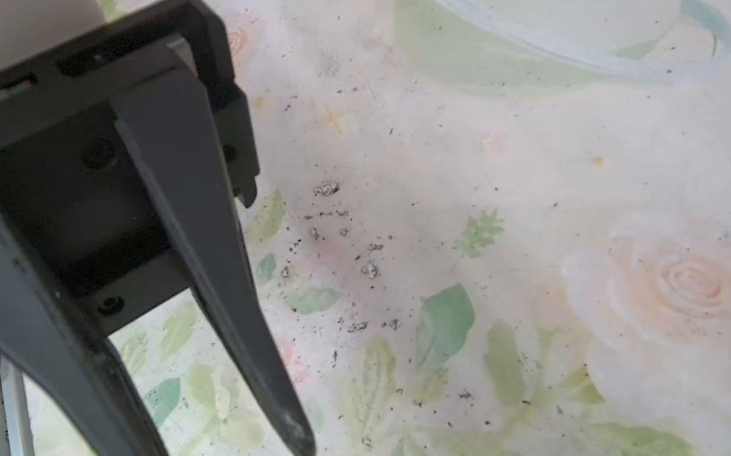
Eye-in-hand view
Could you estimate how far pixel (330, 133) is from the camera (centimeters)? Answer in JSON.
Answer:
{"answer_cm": 37.7}
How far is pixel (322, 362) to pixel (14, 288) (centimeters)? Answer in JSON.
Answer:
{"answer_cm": 21.1}
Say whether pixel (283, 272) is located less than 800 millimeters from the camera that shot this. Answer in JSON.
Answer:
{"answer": true}
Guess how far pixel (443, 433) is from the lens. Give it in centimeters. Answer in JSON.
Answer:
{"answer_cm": 25.5}
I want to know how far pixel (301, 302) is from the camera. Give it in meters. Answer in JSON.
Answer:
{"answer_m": 0.306}
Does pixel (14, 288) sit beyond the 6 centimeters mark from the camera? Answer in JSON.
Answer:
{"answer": true}
